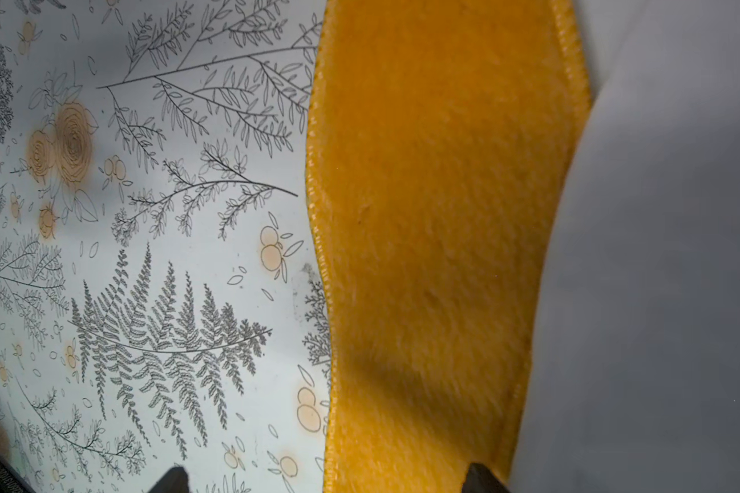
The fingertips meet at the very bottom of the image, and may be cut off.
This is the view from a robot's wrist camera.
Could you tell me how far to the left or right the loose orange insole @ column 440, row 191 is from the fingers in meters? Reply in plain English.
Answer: Looks like 0.033 meters to the right.
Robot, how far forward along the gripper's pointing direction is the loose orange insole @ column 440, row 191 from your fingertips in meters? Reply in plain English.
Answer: Approx. 0.045 meters.
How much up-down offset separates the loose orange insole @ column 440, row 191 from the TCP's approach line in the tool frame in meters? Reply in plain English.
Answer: Around 0.057 meters up, I think.
